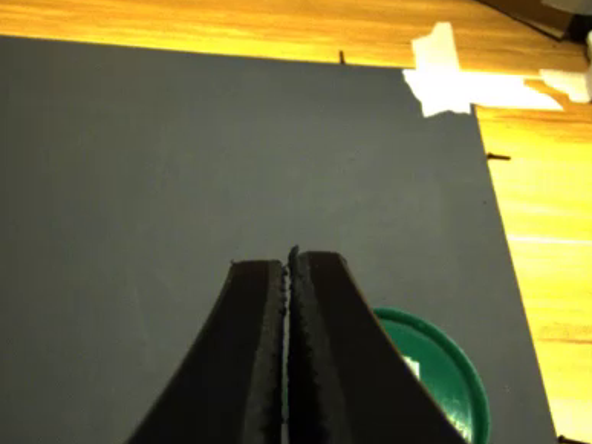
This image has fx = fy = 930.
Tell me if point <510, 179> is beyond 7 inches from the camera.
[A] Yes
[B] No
[A] Yes
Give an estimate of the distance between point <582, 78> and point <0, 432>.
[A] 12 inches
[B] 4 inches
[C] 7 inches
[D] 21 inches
[A] 12 inches
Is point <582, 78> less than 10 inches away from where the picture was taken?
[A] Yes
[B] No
[B] No
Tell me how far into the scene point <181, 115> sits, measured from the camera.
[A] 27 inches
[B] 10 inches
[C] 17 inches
[C] 17 inches
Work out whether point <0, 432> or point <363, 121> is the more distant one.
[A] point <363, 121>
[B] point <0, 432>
[A] point <363, 121>
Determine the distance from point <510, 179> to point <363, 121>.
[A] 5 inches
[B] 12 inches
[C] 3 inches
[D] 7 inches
[C] 3 inches
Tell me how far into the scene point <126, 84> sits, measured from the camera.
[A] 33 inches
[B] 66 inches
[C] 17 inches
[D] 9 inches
[C] 17 inches
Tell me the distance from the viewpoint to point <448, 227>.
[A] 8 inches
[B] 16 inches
[B] 16 inches
